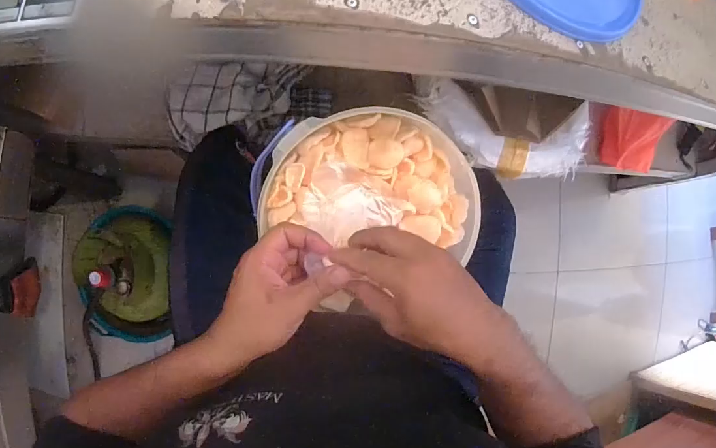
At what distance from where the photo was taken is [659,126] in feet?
2.15

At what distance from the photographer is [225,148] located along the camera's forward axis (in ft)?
2.03

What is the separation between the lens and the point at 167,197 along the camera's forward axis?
0.69 meters

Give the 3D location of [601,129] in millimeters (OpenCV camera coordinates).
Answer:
(520, -178, 725)

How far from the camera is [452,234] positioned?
0.46m

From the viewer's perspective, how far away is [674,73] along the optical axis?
0.34m

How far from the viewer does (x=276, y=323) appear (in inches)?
12.20

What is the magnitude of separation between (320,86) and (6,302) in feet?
2.25

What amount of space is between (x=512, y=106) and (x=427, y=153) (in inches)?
8.79

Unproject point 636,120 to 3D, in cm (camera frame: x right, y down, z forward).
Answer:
(57.8, -18.5, 66.7)

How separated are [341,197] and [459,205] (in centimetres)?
14.0

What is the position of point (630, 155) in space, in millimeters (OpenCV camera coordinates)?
(582, -120, 705)

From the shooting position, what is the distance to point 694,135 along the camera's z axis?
29.85 inches

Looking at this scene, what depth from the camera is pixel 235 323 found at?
0.31 metres

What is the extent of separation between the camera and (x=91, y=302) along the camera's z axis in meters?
0.77

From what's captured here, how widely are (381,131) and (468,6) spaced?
190 millimetres
